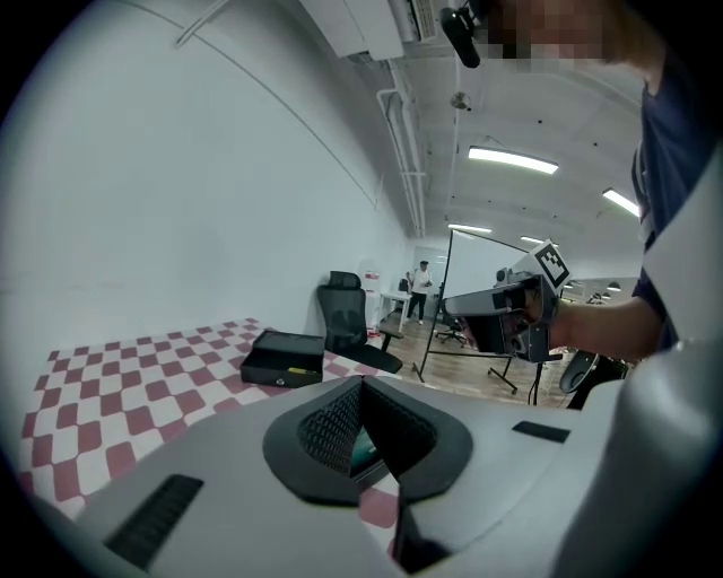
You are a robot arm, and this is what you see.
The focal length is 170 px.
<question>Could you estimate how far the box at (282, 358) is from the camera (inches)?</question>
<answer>That's 20.1 in.</answer>
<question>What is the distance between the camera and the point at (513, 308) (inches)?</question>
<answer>I'd estimate 6.6 in.</answer>
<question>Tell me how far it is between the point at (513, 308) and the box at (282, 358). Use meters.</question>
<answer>It comes to 0.597 m.</answer>
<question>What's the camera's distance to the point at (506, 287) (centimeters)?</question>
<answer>It's about 17.0 cm away.</answer>
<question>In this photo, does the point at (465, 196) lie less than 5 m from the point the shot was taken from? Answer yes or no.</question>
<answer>Yes</answer>
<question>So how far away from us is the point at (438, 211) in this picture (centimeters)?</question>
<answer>Roughly 441.1 cm from the viewpoint.</answer>
